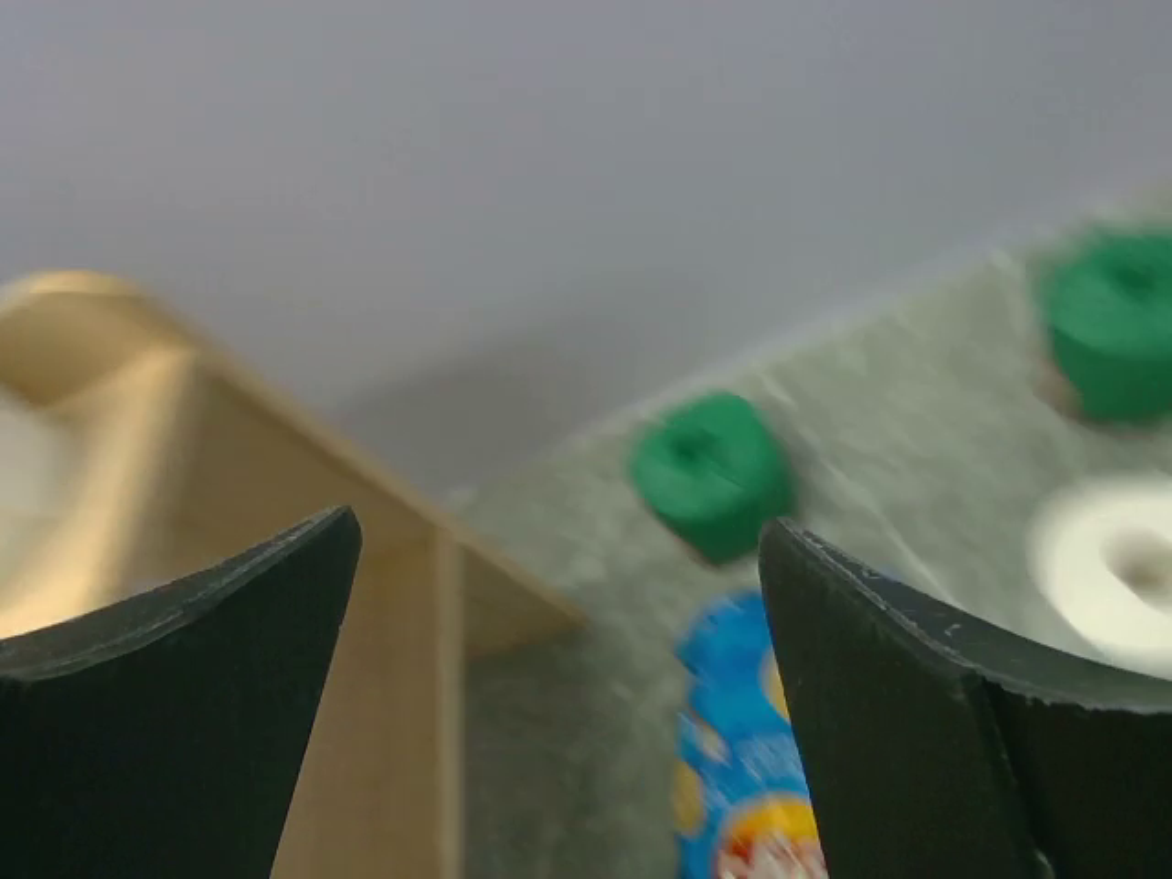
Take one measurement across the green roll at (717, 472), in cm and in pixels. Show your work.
True size ≈ 10.7 cm
Edge pixels: (666, 525), (765, 425)
Apparent size = √((765 - 666)² + (525 - 425)²) = 141 px
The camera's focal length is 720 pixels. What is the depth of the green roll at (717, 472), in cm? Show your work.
Distance = focal length · true size / apparent size = 720 · 10.7 / 141 = 54.6 cm
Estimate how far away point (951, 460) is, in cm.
58.2
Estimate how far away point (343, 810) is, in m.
0.41
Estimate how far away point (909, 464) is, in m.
0.60
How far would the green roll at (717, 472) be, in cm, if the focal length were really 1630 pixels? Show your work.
Distance = focal length · true size / apparent size = 1630 · 10.7 / 141 = 123.7 cm
